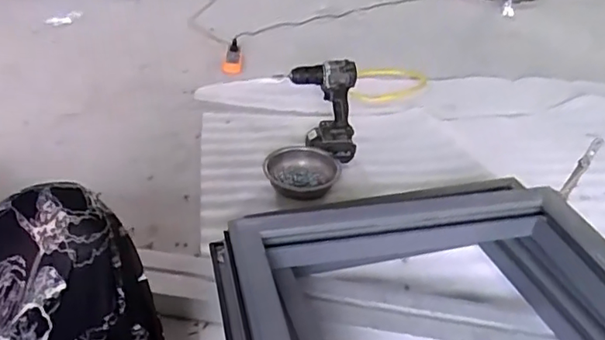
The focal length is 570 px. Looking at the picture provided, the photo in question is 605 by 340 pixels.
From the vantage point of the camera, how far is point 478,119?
1.698 metres

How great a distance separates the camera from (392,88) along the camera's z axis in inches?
70.52

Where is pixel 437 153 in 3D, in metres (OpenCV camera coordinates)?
(0.351, -0.043, 1.473)

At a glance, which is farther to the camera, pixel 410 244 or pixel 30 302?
pixel 410 244

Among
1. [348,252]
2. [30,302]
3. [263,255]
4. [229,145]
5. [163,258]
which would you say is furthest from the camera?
[229,145]

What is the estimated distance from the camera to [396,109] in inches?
65.83

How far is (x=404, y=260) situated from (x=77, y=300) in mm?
777

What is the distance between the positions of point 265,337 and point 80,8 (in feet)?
7.142

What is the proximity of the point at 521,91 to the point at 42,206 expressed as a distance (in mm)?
1612

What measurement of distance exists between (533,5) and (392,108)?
1183mm

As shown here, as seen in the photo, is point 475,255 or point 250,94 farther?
point 250,94

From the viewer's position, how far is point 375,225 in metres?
0.843

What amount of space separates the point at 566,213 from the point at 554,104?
0.979 m

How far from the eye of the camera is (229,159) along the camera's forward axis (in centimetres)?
144.3

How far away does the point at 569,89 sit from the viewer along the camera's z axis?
178.1 cm

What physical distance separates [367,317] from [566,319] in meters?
0.328

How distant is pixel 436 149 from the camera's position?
1482mm

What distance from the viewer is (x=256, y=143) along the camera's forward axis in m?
1.503

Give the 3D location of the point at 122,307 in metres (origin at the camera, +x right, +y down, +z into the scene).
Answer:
(-0.151, 0.116, 0.477)

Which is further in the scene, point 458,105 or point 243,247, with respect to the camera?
point 458,105

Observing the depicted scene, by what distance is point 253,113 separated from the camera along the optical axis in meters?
1.674

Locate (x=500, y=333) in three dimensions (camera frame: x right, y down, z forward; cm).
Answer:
(32.9, 27.1, 93.7)

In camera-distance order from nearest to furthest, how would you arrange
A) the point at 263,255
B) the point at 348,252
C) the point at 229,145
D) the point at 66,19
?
the point at 263,255 → the point at 348,252 → the point at 229,145 → the point at 66,19
